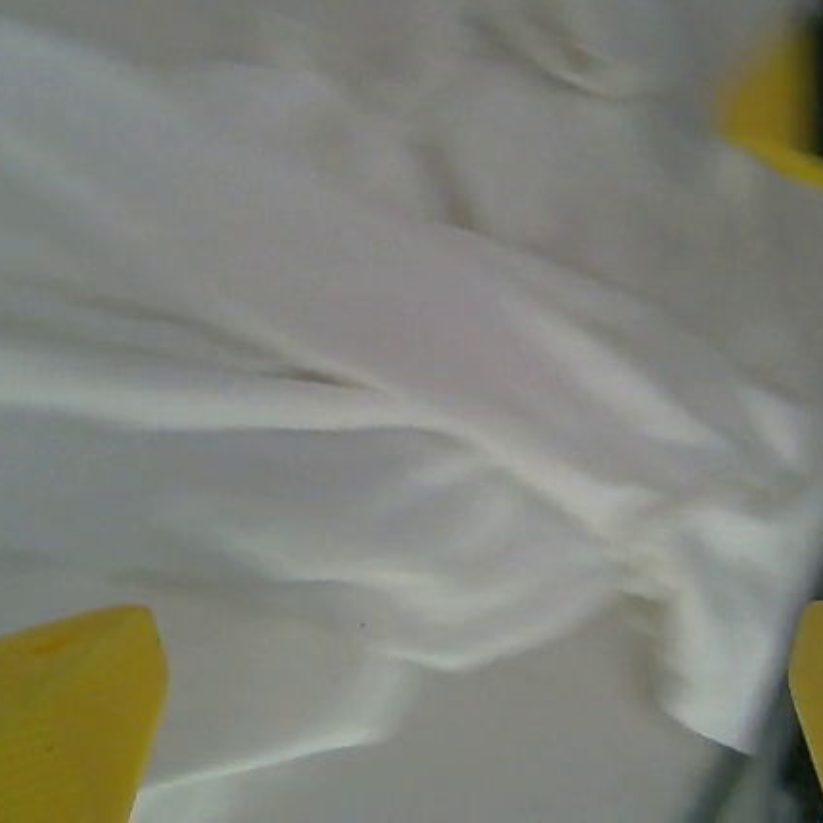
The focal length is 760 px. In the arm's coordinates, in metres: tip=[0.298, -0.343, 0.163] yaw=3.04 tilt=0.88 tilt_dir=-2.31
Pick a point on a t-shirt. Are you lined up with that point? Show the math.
T-shirt: at (330, 421)
Spot straight below the gripper: (181, 584)
Offset right in the image ≈ 0.029 m
Offset up in the image ≈ 0.044 m
Image right, in the arm's axes = (cos(yaw), sin(yaw)) = (cos(3.04), sin(3.04)) = (-0.995, 0.101)
Image up, in the arm's axes = (-sin(yaw), cos(yaw)) = (-0.101, -0.995)
Move = offset right * image right + offset up * image up = 0.029 * (-0.995, 0.101) + 0.044 * (-0.101, -0.995) = (-0.033, -0.041) m
Target = tip + move = (0.298, -0.343) + (-0.033, -0.041) = (0.265, -0.384) m
Distance to move = sqrt((-0.033)^2 + (-0.041)^2) = 0.053 m
Lined up (within 0.02 m)? 0.053 >= 0.02, so no
